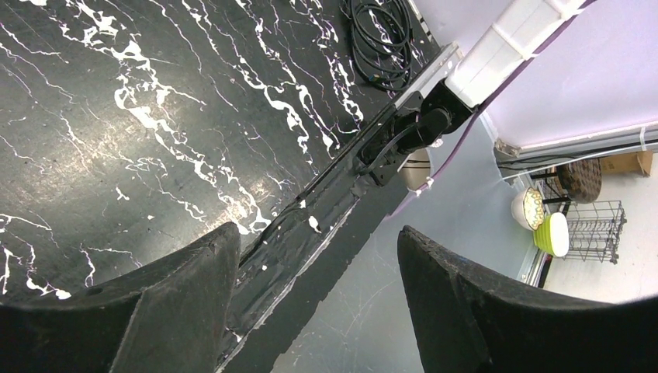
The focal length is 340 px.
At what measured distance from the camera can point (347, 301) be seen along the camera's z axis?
47.7cm

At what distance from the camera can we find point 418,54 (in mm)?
637

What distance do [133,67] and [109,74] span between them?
2.5cm

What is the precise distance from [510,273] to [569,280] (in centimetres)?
202.1

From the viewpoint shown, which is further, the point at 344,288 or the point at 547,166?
the point at 547,166

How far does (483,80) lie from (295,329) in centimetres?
38.9

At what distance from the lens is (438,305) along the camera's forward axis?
0.098 m

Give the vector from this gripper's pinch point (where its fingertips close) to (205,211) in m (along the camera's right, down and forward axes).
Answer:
(-0.130, 0.007, 0.226)

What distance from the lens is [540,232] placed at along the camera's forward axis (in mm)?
799

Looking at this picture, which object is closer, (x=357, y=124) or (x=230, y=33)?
(x=230, y=33)

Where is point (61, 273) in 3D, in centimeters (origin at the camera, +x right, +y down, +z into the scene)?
(-23.4, 7.5, 29.6)

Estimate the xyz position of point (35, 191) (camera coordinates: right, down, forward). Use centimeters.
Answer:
(-25.4, 0.2, 29.2)

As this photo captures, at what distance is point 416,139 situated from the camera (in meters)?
0.516

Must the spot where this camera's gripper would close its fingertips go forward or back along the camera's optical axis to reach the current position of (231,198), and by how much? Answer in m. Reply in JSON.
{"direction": "forward", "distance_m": 0.245}

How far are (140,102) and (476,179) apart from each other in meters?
0.630

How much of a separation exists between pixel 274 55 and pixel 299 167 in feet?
0.505

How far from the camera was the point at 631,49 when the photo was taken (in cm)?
54.6

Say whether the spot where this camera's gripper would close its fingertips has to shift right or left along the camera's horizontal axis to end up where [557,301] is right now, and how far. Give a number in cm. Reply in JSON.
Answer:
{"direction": "right", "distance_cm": 4.8}

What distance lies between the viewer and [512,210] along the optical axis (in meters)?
0.775

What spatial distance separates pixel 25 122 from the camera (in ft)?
0.961

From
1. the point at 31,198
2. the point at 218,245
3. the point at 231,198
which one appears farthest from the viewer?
the point at 231,198

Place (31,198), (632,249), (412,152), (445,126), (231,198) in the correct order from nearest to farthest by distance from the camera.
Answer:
(31,198)
(231,198)
(445,126)
(412,152)
(632,249)

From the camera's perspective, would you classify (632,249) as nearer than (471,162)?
No

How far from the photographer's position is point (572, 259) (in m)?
2.378

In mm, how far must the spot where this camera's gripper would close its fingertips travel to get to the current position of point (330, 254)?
325

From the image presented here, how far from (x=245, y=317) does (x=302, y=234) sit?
4.86 inches

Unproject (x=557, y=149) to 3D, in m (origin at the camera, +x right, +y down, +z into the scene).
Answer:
(0.488, -0.084, 0.691)
